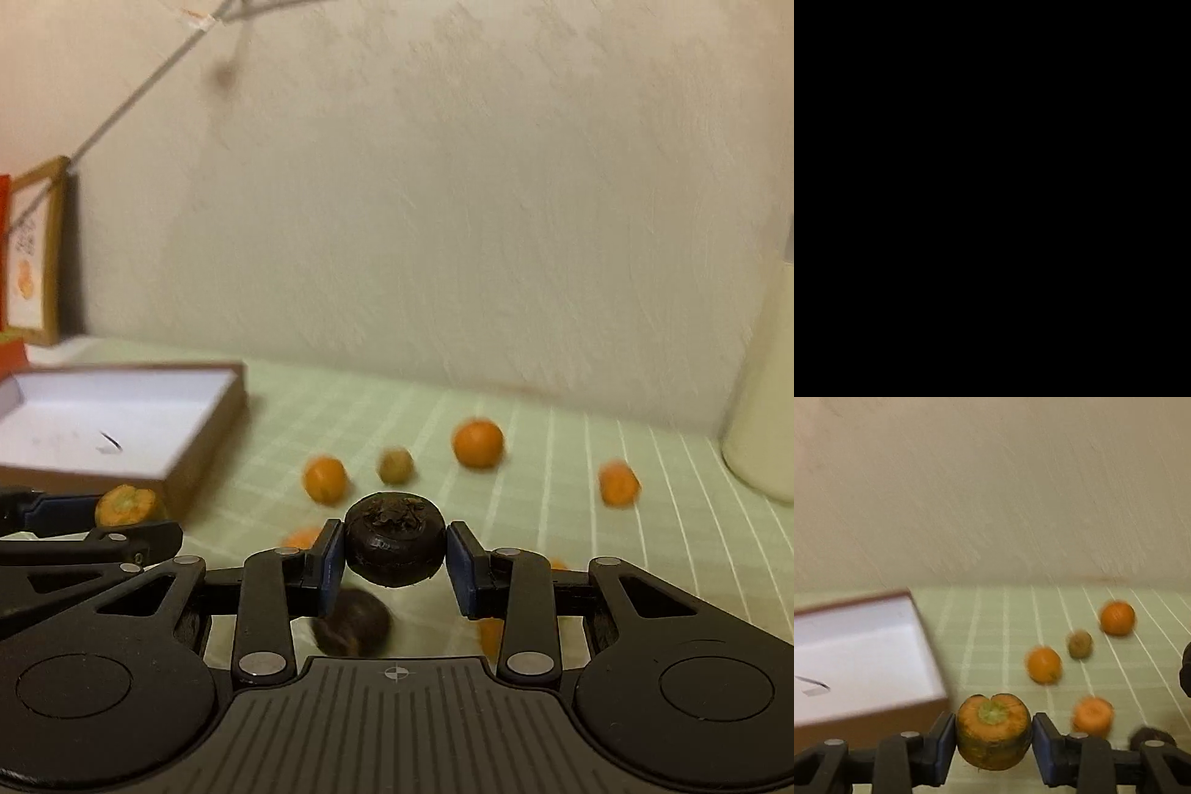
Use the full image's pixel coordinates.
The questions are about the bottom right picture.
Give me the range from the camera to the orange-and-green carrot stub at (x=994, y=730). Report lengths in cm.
13.3 centimeters.
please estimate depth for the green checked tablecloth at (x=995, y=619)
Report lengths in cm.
42.0 centimeters.
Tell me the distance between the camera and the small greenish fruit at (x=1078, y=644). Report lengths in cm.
32.9 centimeters.
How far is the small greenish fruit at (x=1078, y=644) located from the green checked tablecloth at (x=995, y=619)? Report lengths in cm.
12.2 centimeters.
